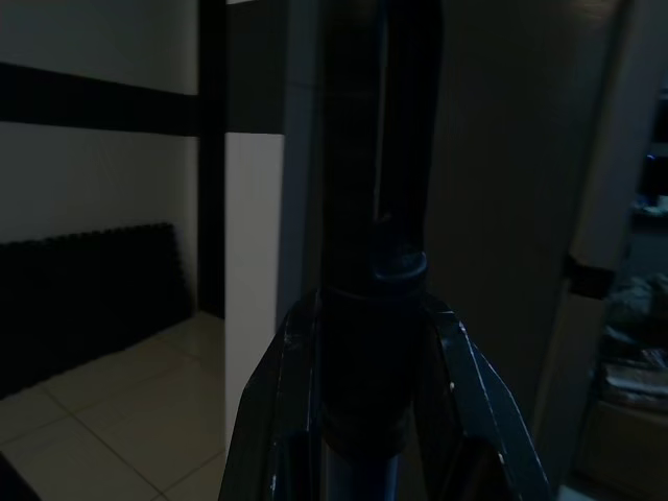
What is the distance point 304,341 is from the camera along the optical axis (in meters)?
0.08

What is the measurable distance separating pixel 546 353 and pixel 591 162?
10.66 inches

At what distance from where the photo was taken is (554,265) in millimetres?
579

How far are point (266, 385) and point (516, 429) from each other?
4.0 cm

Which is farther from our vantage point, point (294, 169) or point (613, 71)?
point (294, 169)

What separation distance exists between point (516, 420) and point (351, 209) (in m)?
0.04

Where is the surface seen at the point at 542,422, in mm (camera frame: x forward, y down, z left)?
(613, 253, -306)

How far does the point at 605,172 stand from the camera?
20.98 inches

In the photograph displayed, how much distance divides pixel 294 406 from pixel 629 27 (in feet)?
2.10

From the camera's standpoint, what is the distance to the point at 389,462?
0.10m

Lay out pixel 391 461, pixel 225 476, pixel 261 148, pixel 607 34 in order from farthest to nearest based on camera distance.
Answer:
pixel 261 148, pixel 607 34, pixel 391 461, pixel 225 476

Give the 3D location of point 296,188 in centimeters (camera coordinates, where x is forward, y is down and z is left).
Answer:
(78.6, -11.8, 7.2)

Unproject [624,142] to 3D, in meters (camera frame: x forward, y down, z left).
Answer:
(0.520, -0.136, -0.363)

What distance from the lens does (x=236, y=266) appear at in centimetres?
83.4

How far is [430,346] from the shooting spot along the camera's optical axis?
0.263 feet

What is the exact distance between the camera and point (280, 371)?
0.07 meters

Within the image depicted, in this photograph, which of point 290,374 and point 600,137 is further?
point 600,137

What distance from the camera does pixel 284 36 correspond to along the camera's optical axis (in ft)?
2.32

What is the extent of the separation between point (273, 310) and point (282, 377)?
73.0 cm

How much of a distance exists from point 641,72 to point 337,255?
0.61m

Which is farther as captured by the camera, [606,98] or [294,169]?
[294,169]

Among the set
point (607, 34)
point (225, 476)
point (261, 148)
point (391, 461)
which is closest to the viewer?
point (225, 476)

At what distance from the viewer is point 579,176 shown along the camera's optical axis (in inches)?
21.63
